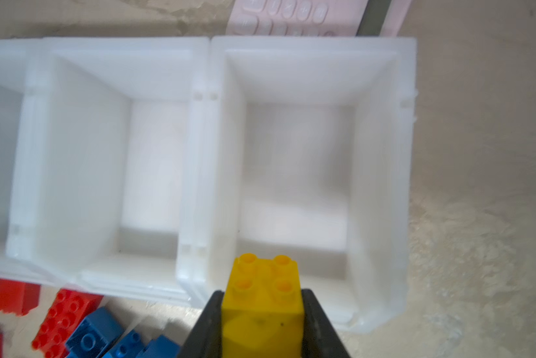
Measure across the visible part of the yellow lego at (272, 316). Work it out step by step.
Physical size ≈ 3.0 cm
Opposite edges: (222, 315), (303, 317)
Size in the image = √((303 - 222)² + (317 - 315)²) = 81 px
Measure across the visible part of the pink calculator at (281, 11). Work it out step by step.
Physical size ≈ 11.6 cm
Opposite edges: (232, 11), (364, 11)
Size in the image = 364 - 232 = 132 px
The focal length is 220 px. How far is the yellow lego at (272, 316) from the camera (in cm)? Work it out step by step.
Distance from the camera = focal length · physical size / size in the image = 220 · 3.0 / 81 = 8.1 cm
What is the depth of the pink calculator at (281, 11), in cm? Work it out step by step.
Distance from the camera = focal length · physical size / size in the image = 220 · 11.6 / 132 = 19.3 cm
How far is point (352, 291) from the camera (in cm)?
17.5
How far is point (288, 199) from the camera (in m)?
0.20
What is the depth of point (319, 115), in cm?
20.1
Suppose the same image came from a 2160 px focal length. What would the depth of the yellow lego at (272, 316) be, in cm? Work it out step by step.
Distance from the camera = focal length · physical size / size in the image = 2160 · 3.0 / 81 = 80.0 cm
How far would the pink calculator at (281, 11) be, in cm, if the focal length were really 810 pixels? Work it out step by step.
Distance from the camera = focal length · physical size / size in the image = 810 · 11.6 / 132 = 71.2 cm
